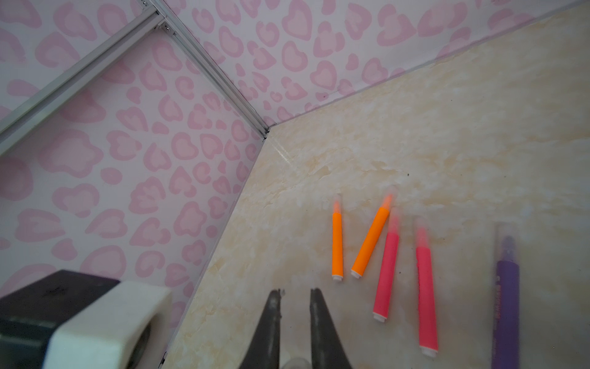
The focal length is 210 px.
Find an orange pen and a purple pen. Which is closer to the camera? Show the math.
Orange pen: pixel (367, 247), depth ≈ 28.0 cm
Purple pen: pixel (505, 345), depth ≈ 17.2 cm
Comparison: 17.2 < 28.0
Answer: purple pen
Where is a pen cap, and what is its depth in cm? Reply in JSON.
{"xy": [507, 232], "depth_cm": 21.5}
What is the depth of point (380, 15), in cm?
41.1
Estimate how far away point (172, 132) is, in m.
0.546
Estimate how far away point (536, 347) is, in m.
0.169
